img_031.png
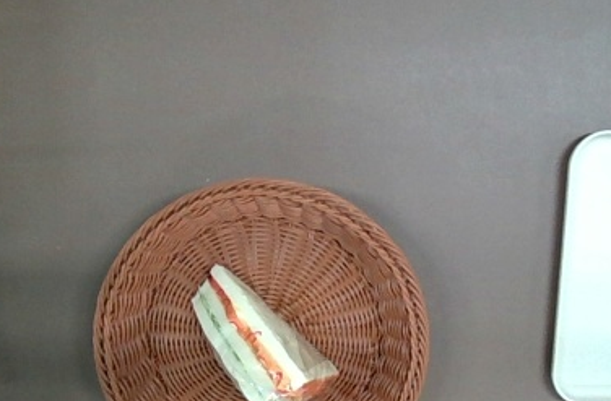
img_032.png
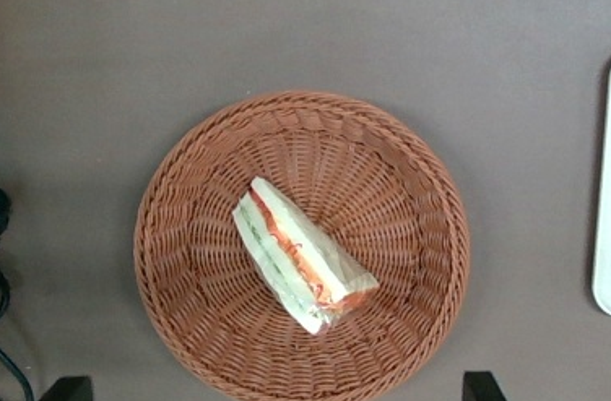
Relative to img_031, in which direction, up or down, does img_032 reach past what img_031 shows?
Down
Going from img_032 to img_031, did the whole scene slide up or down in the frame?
Down
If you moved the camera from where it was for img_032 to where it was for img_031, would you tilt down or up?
Up
